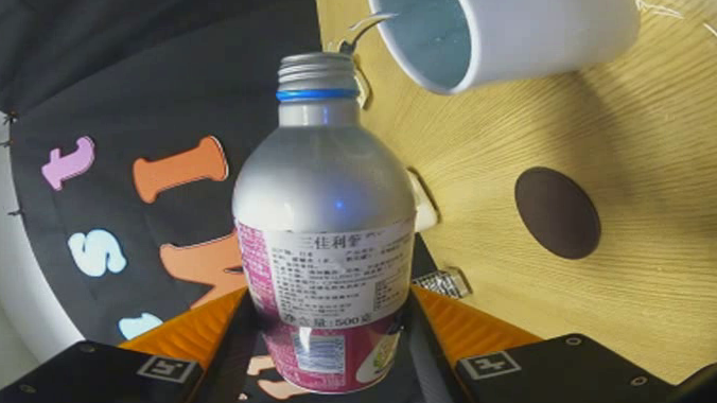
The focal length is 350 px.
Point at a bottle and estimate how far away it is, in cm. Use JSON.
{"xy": [326, 210], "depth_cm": 9.9}
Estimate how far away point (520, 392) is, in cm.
5.4
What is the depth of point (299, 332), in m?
0.11
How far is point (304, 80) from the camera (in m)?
0.11
